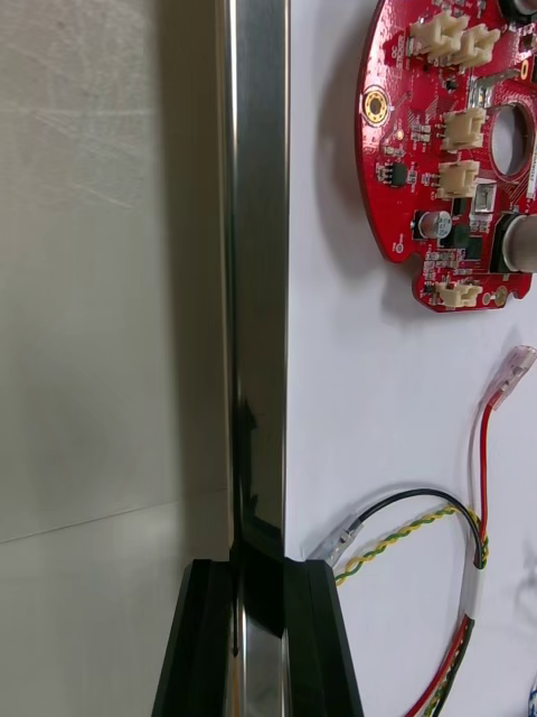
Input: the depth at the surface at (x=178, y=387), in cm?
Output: From the viewpoint of this photo, the surface at (x=178, y=387) is 11.1 centimetres away.
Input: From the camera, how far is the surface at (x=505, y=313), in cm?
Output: From the lens, the surface at (x=505, y=313) is about 15.0 centimetres away.
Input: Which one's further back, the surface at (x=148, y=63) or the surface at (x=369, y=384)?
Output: Of the surface at (x=148, y=63) and the surface at (x=369, y=384), the one farther from the camera is the surface at (x=369, y=384).
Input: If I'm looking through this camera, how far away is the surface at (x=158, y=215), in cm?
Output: The distance from the camera to the surface at (x=158, y=215) is 10.0 centimetres.
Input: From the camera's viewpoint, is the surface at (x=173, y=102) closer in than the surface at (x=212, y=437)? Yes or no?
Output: yes
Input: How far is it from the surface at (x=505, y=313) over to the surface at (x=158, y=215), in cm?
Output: From the surface at (x=505, y=313) to the surface at (x=158, y=215) it is 11.9 centimetres.
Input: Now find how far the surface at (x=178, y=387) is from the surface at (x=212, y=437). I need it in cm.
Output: The direct distance between the surface at (x=212, y=437) and the surface at (x=178, y=387) works out to 1.7 centimetres.
